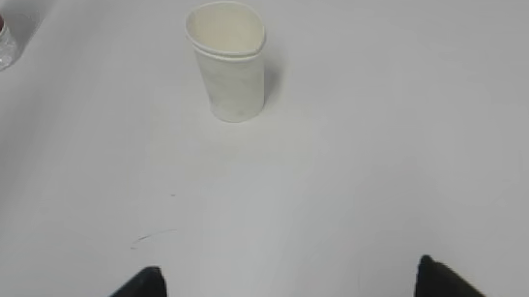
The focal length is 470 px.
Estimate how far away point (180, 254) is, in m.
0.377
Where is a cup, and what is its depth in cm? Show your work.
Position in the image: (227, 59)
Endpoints: (216, 2), (254, 116)
Size in pixels = sqrt((254 - 216)^2 + (116 - 2)^2) = 120 px
True size ≈ 10.5 cm
Distance from the camera = focal length * true size / size in pixels = 470 * 10.5 / 120 = 41.1 cm
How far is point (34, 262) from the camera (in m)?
0.373
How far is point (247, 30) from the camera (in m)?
0.436
